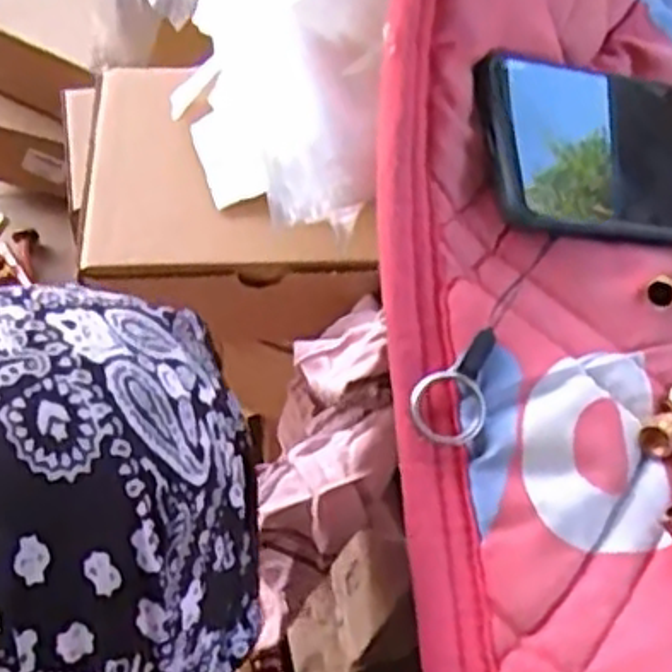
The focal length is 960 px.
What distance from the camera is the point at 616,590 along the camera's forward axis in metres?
0.307

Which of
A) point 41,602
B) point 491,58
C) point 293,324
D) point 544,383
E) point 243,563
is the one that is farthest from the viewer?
point 293,324

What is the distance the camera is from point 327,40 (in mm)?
361

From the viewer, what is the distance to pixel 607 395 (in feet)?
1.099

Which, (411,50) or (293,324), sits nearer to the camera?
(411,50)

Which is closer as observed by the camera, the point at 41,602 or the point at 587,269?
the point at 41,602

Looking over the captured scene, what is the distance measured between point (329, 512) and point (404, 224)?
0.151 m

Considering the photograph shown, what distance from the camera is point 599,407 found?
1.081 feet

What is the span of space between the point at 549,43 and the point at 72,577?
11.13 inches

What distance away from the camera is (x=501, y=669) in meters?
0.300

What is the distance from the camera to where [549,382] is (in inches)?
13.03

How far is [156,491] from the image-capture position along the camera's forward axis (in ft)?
0.826

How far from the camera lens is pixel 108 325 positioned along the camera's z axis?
0.267m

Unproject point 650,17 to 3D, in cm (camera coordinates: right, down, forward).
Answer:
(14.8, -14.9, 44.0)

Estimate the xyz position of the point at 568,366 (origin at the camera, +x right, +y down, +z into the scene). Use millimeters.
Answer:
(81, 10, 335)

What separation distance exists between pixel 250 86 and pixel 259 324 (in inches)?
4.71

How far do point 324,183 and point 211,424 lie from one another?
12.3 cm

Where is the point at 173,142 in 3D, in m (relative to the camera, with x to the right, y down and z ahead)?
(-0.083, -0.098, 0.484)

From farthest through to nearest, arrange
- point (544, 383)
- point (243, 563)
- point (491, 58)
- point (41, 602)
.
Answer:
point (491, 58), point (544, 383), point (243, 563), point (41, 602)

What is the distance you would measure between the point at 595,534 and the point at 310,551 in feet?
0.531

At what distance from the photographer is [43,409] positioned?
0.790 ft

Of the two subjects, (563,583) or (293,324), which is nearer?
(563,583)

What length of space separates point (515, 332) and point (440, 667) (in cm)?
11.1
